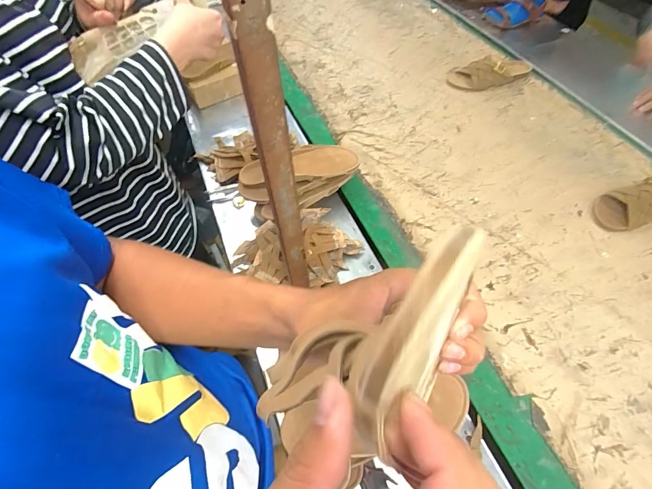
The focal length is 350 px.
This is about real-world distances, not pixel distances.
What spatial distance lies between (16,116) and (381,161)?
0.725 meters

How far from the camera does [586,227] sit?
78.9 cm

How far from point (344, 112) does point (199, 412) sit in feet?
3.062

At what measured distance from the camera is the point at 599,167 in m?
0.902

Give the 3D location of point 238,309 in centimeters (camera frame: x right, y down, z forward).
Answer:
(-7.3, 5.4, 29.3)

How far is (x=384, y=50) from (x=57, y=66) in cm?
106.5

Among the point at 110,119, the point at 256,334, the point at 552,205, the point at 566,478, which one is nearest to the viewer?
the point at 256,334

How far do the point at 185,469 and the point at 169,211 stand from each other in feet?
1.788

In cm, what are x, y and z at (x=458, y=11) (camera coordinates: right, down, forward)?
(53.4, -94.4, 141.4)

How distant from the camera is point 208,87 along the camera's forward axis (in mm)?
1048

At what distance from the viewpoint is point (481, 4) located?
1430 mm

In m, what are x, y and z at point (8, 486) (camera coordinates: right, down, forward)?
(-0.136, 0.104, 0.149)

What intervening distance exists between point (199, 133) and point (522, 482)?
1.074m

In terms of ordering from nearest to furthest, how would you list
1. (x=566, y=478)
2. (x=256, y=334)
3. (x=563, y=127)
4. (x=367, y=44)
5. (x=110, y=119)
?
(x=256, y=334) < (x=110, y=119) < (x=566, y=478) < (x=563, y=127) < (x=367, y=44)

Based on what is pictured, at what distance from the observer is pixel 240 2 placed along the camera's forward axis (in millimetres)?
231

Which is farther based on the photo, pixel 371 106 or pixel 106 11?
pixel 371 106

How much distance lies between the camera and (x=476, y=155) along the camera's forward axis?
92.7 cm

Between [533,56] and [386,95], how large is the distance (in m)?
0.564

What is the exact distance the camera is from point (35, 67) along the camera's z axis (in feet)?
1.446

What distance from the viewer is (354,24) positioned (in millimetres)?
1352

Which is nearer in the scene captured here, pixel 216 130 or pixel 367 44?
pixel 216 130

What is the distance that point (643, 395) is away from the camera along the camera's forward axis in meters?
0.592
